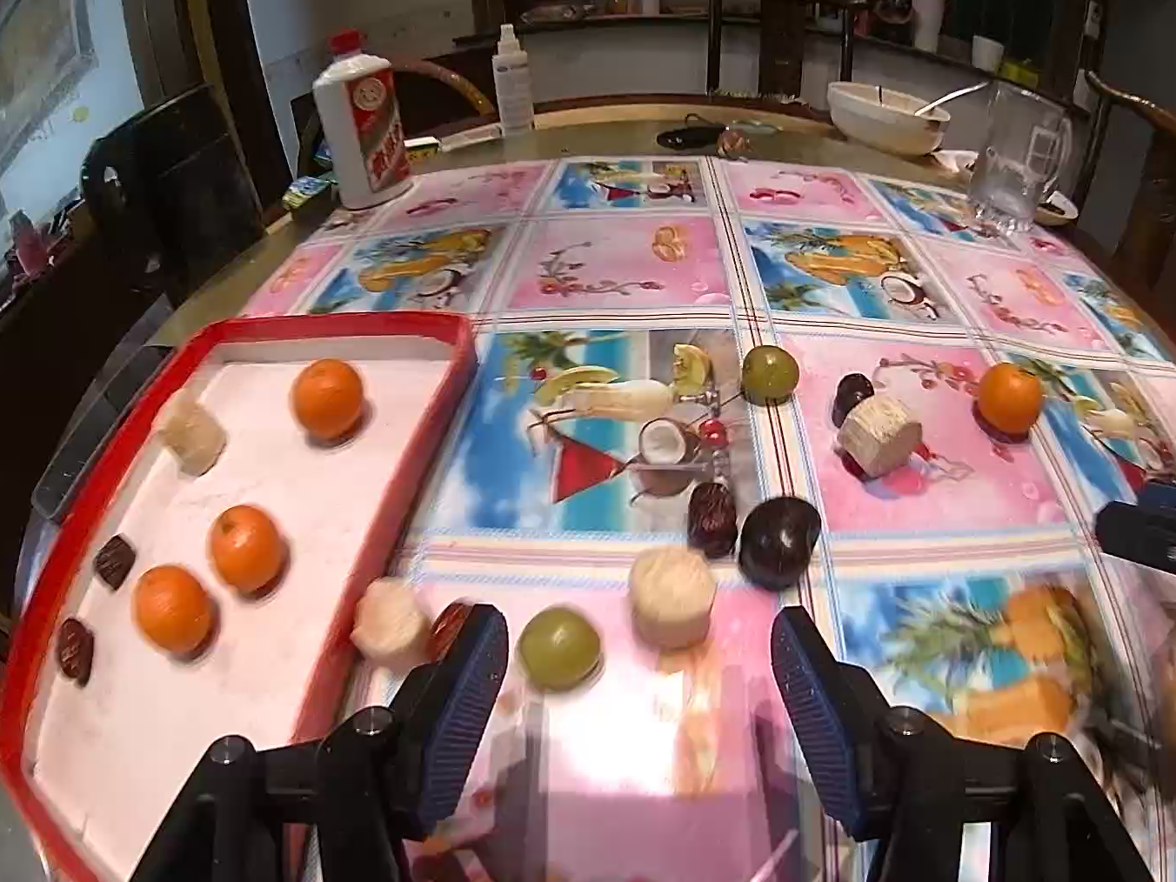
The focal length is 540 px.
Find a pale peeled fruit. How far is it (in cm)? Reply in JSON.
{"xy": [671, 579], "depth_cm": 15.2}
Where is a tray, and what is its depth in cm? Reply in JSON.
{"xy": [265, 678], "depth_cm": 15.0}
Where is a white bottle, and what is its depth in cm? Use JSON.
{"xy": [357, 104], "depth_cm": 34.2}
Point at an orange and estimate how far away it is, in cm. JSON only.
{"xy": [246, 544], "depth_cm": 15.8}
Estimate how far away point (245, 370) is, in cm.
26.0
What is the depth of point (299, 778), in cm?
6.3
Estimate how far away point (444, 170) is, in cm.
47.6
